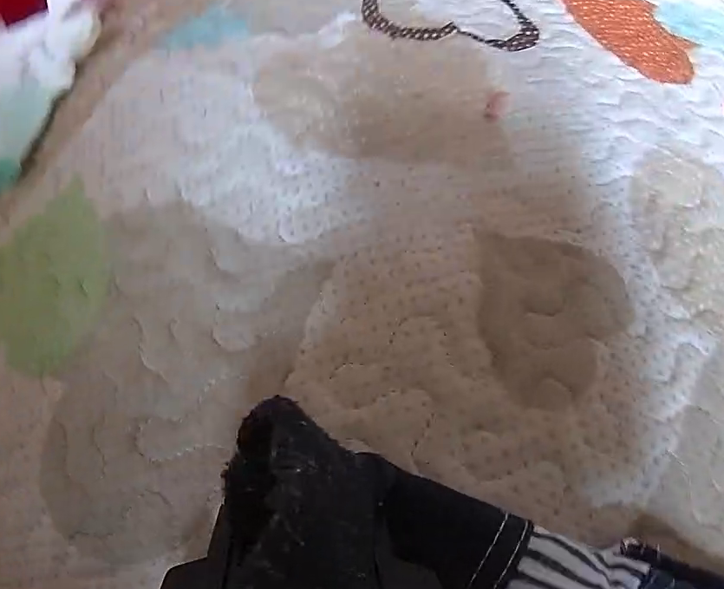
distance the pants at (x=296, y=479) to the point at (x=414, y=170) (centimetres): 12.2
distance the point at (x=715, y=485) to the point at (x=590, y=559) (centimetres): 6.9
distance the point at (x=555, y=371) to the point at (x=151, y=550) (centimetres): 11.9
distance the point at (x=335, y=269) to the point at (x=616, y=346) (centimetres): 8.7
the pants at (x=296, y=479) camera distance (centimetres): 8.5
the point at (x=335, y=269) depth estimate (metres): 0.157
